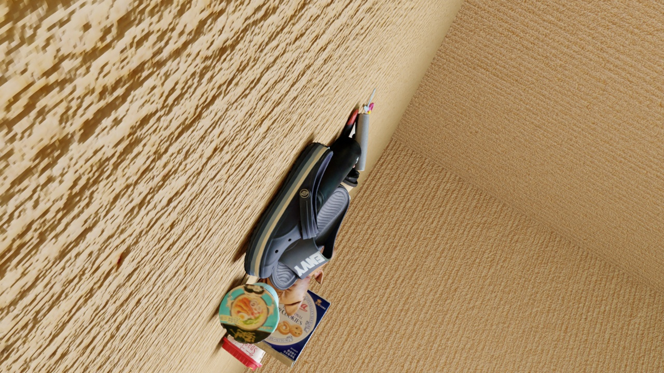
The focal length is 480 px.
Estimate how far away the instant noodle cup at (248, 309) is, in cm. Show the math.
Edge pixels: (248, 283), (248, 343)
Real size across the view: about 11.7 cm
Size in the image = 343 - 283 = 60 px
Depth = focal length * real size / size in the image = 480 * 11.7 / 60 = 93.6 cm
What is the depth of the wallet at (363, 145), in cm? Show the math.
Edge pixels: (362, 113), (359, 171)
Real size across the view: about 13.7 cm
Size in the image = sqrt((362 - 359)^2 + (171 - 113)^2) = 58 px
Depth = focal length * real size / size in the image = 480 * 13.7 / 58 = 113.4 cm
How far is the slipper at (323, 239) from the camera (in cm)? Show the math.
Edge pixels: (349, 197), (276, 288)
Real size across the view: about 25.3 cm
Size in the image = sqrt((349 - 276)^2 + (288 - 197)^2) = 117 px
Depth = focal length * real size / size in the image = 480 * 25.3 / 117 = 103.8 cm
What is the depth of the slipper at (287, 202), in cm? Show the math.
Edge pixels: (331, 149), (252, 276)
Real size across the view: about 25.3 cm
Size in the image = sqrt((331 - 252)^2 + (276 - 149)^2) = 150 px
Depth = focal length * real size / size in the image = 480 * 25.3 / 150 = 81.0 cm
